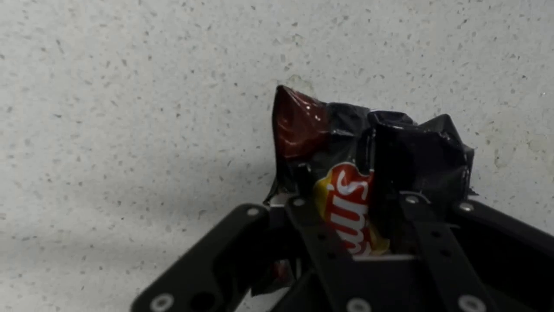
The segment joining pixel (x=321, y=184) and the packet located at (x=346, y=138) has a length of 0.022 m.
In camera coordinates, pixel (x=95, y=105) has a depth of 0.161 m.
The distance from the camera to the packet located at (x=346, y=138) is 0.133 m.
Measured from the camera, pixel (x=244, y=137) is 0.178 m away.
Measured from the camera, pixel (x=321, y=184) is 0.133 m away.
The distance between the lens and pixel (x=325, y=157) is 0.136 m.
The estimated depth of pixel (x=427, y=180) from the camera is 0.134 m.
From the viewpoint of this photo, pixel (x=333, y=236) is 0.098 m away.
